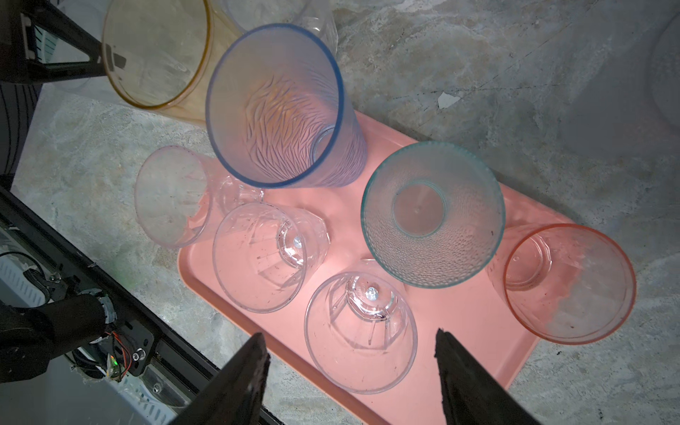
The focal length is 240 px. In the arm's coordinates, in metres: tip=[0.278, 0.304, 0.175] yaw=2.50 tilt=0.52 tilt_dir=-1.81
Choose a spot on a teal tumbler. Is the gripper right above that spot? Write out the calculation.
Teal tumbler: pixel (432, 213)
Going straight down, the gripper lands at: (381, 261)
Error right in the picture: about 0.039 m
Error up in the picture: about 0.050 m
Picture right, in the arm's axes = (cos(yaw), sin(yaw)) = (cos(2.50), sin(2.50)) = (-0.801, 0.598)
Picture up, in the arm's axes = (-sin(yaw), cos(yaw)) = (-0.598, -0.801)
Move = error right * picture right + error up * picture up = 0.039 * (-0.801, 0.598) + 0.050 * (-0.598, -0.801) = (-0.061, -0.017) m
Target = tip + move = (0.278, 0.304) + (-0.061, -0.017) = (0.217, 0.287) m
Distance to move = sqrt((-0.061)^2 + (-0.017)^2) = 0.063 m
Lined up (within 0.02 m)? 0.063 >= 0.02, so no
